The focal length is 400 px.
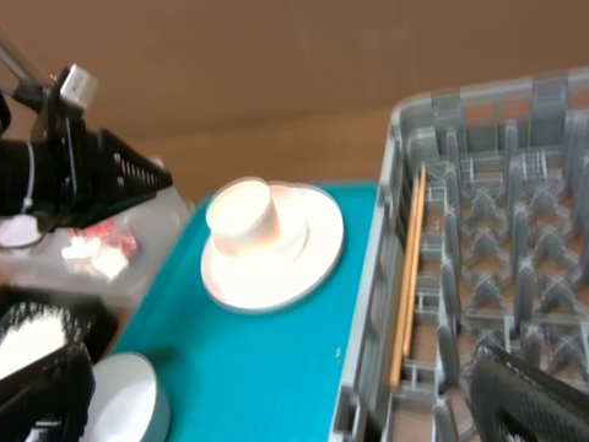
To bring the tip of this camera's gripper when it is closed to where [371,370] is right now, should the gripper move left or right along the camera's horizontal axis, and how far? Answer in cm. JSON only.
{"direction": "right", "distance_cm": 6.1}

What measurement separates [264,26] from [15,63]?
0.68m

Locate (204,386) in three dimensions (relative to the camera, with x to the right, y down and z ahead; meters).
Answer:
(-0.095, 0.173, 0.414)

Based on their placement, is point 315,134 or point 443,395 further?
point 315,134

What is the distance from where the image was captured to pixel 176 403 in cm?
41.2

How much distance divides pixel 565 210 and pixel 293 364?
30.6cm

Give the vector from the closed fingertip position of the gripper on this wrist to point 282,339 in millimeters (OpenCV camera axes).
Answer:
(-9, 91, 326)

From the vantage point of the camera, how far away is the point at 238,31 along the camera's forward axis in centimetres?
64.1

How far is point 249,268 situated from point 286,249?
5.2 cm

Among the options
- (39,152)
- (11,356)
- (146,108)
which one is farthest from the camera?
(146,108)

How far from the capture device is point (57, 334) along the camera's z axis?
0.55m

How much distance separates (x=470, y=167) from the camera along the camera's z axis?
1.548ft

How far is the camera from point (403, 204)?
43.3 cm

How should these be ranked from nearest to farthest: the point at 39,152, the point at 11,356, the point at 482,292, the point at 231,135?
the point at 39,152
the point at 482,292
the point at 11,356
the point at 231,135

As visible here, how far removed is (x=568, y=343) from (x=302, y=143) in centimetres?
47.4

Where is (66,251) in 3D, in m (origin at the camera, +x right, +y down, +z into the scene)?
(-0.357, 0.047, 0.609)

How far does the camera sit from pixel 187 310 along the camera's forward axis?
49.6 centimetres

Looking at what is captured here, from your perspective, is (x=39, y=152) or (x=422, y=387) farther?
(x=422, y=387)

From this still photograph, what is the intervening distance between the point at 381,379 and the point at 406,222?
0.18 m

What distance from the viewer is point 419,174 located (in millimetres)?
484

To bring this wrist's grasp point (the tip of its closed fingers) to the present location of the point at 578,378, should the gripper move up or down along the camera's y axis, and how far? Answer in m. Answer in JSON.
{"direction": "down", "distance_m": 0.083}

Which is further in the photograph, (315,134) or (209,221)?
(315,134)

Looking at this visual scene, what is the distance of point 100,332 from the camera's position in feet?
1.65

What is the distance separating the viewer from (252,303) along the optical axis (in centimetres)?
44.5

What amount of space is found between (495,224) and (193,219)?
16.00 inches

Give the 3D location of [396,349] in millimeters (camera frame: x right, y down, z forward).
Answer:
(87, 109, 341)

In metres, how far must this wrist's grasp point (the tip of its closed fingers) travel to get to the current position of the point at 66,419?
0.05
